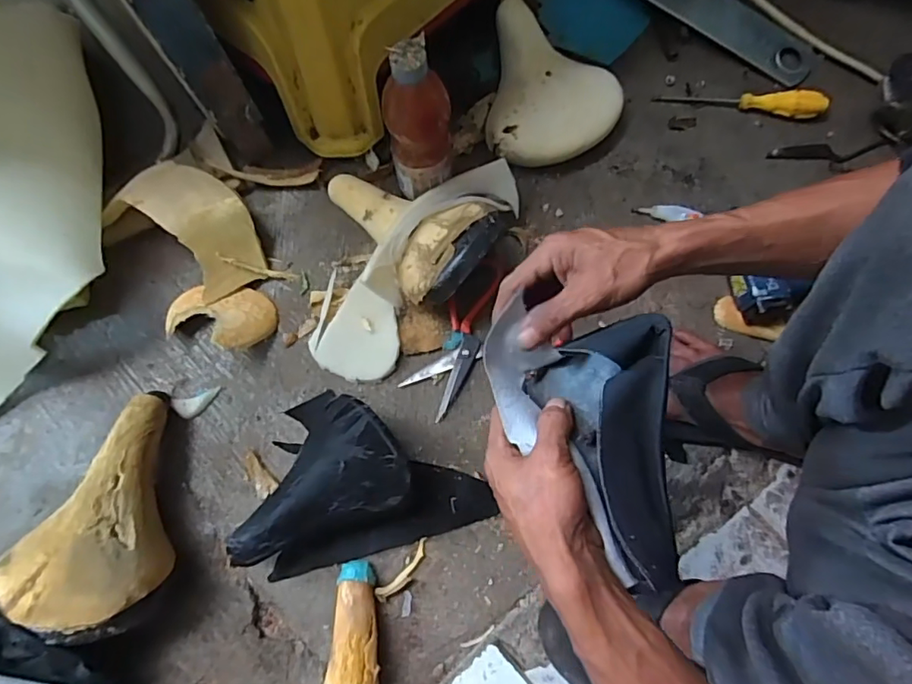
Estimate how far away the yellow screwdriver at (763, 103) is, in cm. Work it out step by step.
Edges: (653, 101), (830, 101)
Physical span across the line of sight ≈ 23.3 cm
Apparent span = 830 - 653 = 177 px
Focal length ≈ 540 px
Distance = focal length × physical span / apparent span = 540 × 23.3 / 177 = 71.1 cm
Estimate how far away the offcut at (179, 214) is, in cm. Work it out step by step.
Edges: (129, 180), (262, 277)
Physical span across the line of sight ≈ 19.2 cm
Apparent span = √((262 - 129)² + (277 - 180)²) = 165 px
Distance = focal length × physical span / apparent span = 540 × 19.2 / 165 = 62.8 cm
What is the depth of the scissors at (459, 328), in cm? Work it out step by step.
Edges: (500, 264), (436, 423)
Physical span across the line of sight ≈ 20.3 cm
Apparent span = √((500 - 436)² + (423 - 264)²) = 171 px
Distance = focal length × physical span / apparent span = 540 × 20.3 / 171 = 64.1 cm
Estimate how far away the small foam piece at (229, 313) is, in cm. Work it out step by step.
Edges: (166, 315), (278, 321)
Physical span across the line of sight ≈ 12.9 cm
Apparent span = √((278 - 166)² + (321 - 315)²) = 112 px
Distance = focal length × physical span / apparent span = 540 × 12.9 / 112 = 62.2 cm
